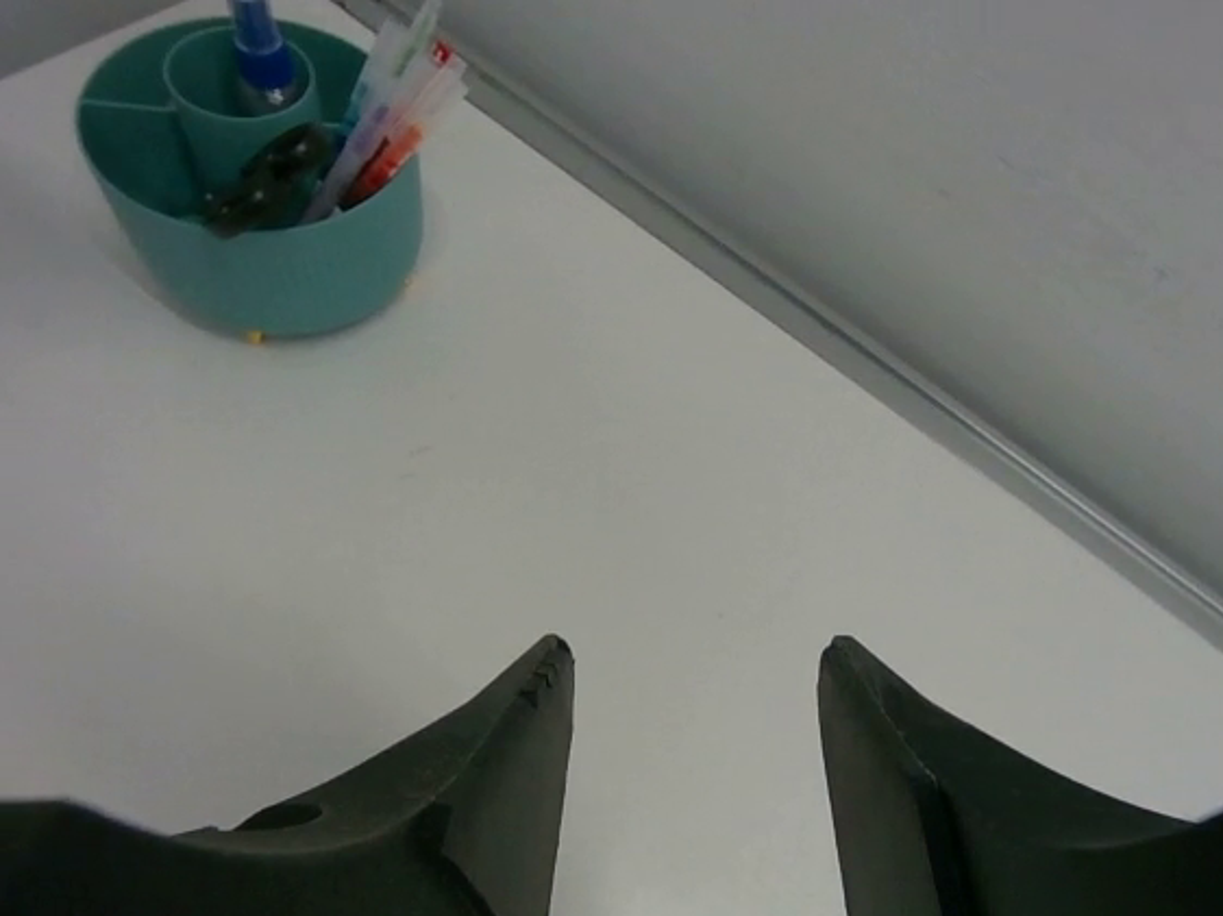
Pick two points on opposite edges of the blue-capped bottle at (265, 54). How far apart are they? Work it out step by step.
Actual span ≈ 2.3 cm
Endpoints: (237, 58), (291, 52)
Apparent span = √((291 - 237)² + (58 - 52)²) = 54 px
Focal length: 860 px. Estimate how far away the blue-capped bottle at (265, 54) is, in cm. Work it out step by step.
Depth = focal length × actual span / apparent span = 860 × 2.3 / 54 = 36.6 cm
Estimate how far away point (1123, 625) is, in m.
0.501
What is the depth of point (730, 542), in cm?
46.8
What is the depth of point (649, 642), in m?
0.432
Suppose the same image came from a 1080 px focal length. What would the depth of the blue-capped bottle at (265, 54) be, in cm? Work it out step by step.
Depth = focal length × actual span / apparent span = 1080 × 2.3 / 54 = 46.0 cm
